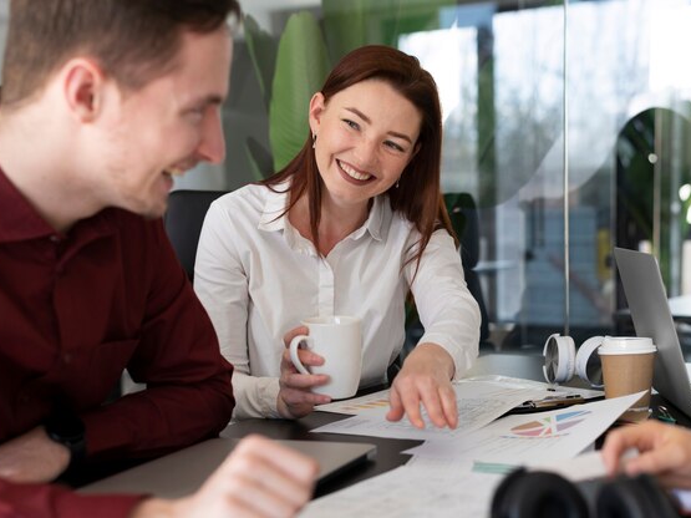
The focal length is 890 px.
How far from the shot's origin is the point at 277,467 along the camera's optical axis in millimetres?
724

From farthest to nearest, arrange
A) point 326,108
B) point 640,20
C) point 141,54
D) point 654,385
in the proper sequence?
point 640,20, point 326,108, point 654,385, point 141,54

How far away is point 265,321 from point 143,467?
0.80 metres

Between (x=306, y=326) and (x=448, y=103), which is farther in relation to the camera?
(x=448, y=103)

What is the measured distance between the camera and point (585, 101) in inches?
152

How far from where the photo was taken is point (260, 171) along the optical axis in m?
3.86

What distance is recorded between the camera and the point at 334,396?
1376 mm

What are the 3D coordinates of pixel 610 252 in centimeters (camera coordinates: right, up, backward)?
(115, 3, -391)

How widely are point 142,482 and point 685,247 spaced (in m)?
3.34

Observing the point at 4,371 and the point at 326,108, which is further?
the point at 326,108

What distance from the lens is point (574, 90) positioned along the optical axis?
3856 mm

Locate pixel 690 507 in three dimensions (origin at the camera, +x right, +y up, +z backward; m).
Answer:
(0.32, -0.23, -0.84)

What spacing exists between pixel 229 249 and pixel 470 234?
1.97 metres

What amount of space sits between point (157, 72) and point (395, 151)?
94 centimetres

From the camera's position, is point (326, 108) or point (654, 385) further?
point (326, 108)

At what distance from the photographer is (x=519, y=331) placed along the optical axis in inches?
159

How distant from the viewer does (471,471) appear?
1027 millimetres

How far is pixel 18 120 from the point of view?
103 cm

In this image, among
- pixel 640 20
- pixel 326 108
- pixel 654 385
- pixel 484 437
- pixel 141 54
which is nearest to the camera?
pixel 141 54

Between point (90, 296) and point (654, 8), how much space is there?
3289 mm

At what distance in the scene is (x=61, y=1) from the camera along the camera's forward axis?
3.25 ft

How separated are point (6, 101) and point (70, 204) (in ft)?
0.46

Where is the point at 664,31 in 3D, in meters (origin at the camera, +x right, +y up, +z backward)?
(1.34, 0.96, -3.79)
